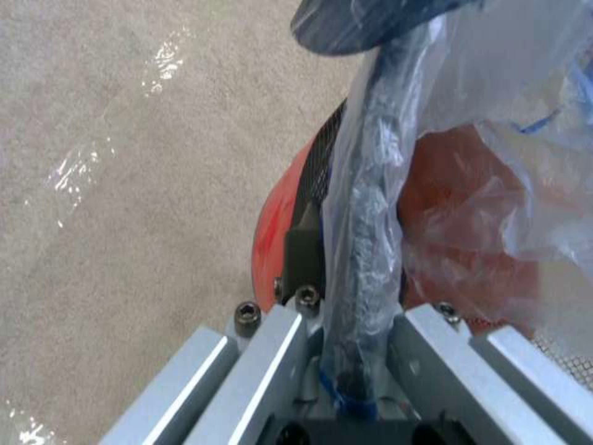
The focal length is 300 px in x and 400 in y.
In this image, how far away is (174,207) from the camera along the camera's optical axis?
40.2 cm

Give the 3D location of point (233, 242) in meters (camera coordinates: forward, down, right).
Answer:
(0.423, 0.022, -0.088)

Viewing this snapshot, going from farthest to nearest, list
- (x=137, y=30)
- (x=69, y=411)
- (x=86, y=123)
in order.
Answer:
(x=137, y=30) > (x=86, y=123) > (x=69, y=411)

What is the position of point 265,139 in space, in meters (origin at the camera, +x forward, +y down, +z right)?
(0.475, -0.097, -0.048)

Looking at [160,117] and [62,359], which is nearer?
[62,359]

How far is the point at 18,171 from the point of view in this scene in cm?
34.5

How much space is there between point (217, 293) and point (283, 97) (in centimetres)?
26.4

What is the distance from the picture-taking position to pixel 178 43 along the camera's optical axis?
0.45 m

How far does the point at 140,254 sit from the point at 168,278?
40mm

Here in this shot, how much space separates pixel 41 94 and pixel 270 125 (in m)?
0.30

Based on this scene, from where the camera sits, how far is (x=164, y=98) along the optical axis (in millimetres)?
428

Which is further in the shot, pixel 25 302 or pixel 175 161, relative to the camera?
pixel 175 161

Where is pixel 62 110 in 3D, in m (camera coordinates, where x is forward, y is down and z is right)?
(0.375, -0.104, -0.294)

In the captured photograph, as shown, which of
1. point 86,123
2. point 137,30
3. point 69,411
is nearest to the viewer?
point 69,411

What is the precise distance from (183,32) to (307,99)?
211 millimetres

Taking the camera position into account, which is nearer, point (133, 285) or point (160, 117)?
point (133, 285)

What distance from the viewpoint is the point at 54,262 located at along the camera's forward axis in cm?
34.0

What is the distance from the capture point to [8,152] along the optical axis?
1.133ft

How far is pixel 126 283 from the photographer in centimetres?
36.3

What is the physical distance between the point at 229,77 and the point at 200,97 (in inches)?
2.16

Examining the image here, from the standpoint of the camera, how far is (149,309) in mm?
366

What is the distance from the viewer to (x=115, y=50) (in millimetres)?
415

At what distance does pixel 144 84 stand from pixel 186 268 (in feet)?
0.67
